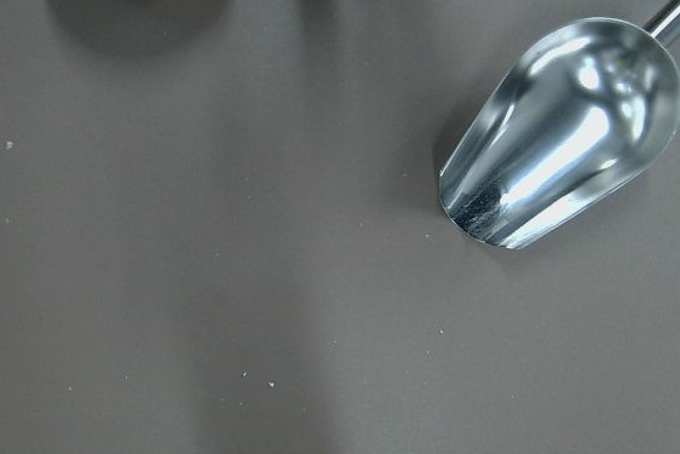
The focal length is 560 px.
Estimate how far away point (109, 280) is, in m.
0.390
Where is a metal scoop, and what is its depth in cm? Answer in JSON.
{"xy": [588, 107], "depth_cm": 34.2}
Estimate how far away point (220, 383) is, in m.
0.383
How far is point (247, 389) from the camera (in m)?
0.382
